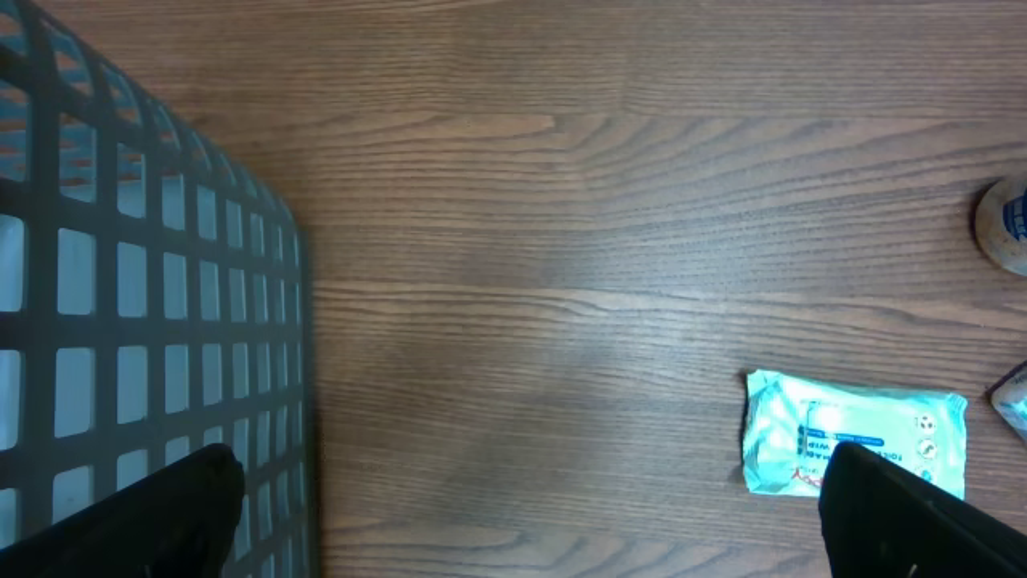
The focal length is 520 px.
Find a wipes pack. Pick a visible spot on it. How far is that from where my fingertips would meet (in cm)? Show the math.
Where the fingertips would meet: at (510, 475), depth ≈ 9.5 cm
Wipes pack: at (811, 415), depth ≈ 31.2 cm
Forward = object depth - fingertip depth = 31.2 - 9.5 = 21.7 cm
Right of the fingertips ≈ 17.9 cm
Down from the fingertips ≈ 4.1 cm
Straight-line distance = √(forward² + right² + down²) = √(21.7² + 17.9² + 4.1²) = 28.4 cm
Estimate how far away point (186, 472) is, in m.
0.081
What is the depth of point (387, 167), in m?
0.375
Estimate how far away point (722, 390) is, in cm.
34.1
